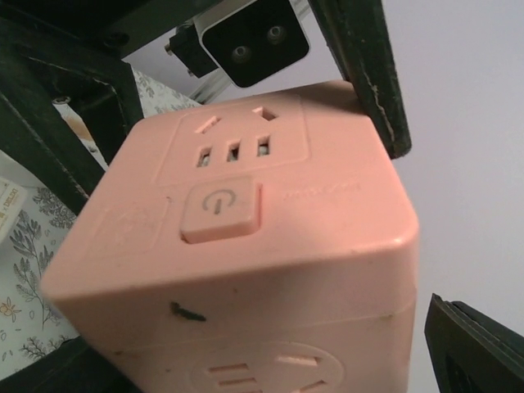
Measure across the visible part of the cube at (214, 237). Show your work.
Actual size ≈ 5.8 cm
Edge pixels: (67, 237), (418, 237)
Size in pixels = 418 - 67 = 351 px
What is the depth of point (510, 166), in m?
0.53
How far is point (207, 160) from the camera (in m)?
0.07
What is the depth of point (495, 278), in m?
0.52
